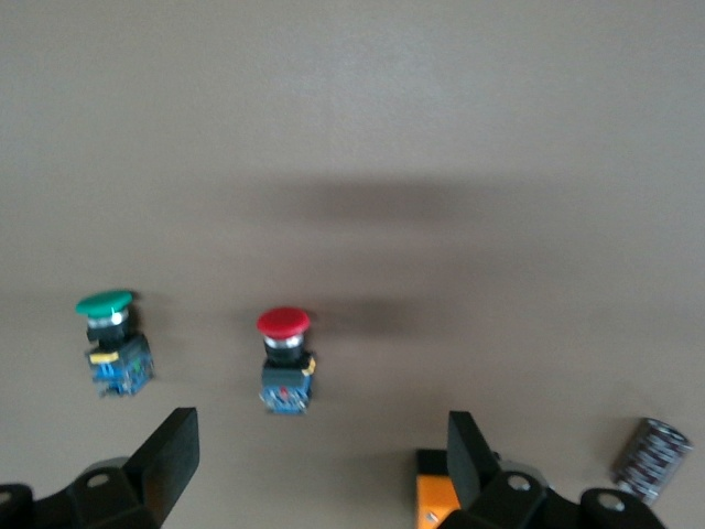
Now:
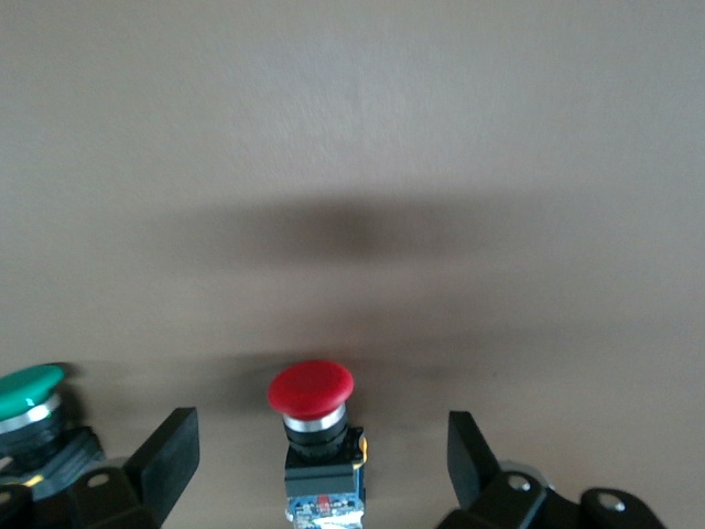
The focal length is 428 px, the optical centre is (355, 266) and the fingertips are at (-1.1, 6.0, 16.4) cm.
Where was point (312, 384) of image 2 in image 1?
[283, 320]
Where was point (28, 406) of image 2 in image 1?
[111, 312]
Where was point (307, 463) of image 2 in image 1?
[275, 366]
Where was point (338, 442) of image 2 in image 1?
[296, 357]
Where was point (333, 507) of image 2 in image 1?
[289, 396]
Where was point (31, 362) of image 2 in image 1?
[111, 286]
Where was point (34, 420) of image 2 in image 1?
[115, 324]
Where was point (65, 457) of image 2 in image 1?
[129, 348]
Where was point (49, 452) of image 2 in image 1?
[121, 343]
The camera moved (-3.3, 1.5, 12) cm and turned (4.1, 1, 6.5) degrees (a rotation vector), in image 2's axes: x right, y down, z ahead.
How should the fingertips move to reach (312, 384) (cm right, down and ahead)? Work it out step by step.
Same point in image 1: (283, 320)
Lens distortion: small
Without the rotation = (283, 320) rotated by (-4.1, -1, -6.5) degrees = (283, 360)
Disparity in x = 283 - 312 = -29 px
Pixels from centre = 283 - 355 = -72 px
Depth = (focal length × move right - pixels from centre × move ahead) / disparity = (428 × (-3.3) - (-72) × 12) / (-29) = (-1412.4 - (-864)) / (-29) = -548.4 / (-29) = 18.9 cm
Right of the camera = (x - centre x) × depth / focal length = (312 - 355) × 18.9 / 428 = -1.9 cm
Down from the camera = (y - centre y) × depth / focal length = (384 - 266) × 18.9 / 428 = 5.2 cm
From the fingertips = (right, down, depth) - fingertips = (-1.9, 5.2, 18.9) - (-1.1, 6.0, 16.4) = (-0.8, -0.8, 2.5) cm
Is that point where the fingertips would close? no
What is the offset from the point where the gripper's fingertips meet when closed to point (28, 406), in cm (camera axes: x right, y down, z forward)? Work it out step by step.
Same point in image 1: (111, 312)
Lens distortion: small
Without the rotation = (111, 312) rotated by (-4.1, -1, -6.5) degrees = (107, 372)
Disparity in x = 107 - 28 = 79 px
Pixels from centre = 107 - 355 = -248 px
Depth = (focal length × move right - pixels from centre × move ahead) / disparity = (428 × (-3.3) - (-248) × 12) / 79 = (-1412.4 - (-2976)) / 79 = 1563.6 / 79 = 19.8 cm
Right of the camera ≈ -15.3 cm
Down from the camera ≈ 6.6 cm
From the fingertips = (right, down, depth) - fingertips = (-15.3, 6.6, 19.8) - (-1.1, 6.0, 16.4) = (-14.2, 0.6, 3.4) cm
Is that point where the fingertips would close? no
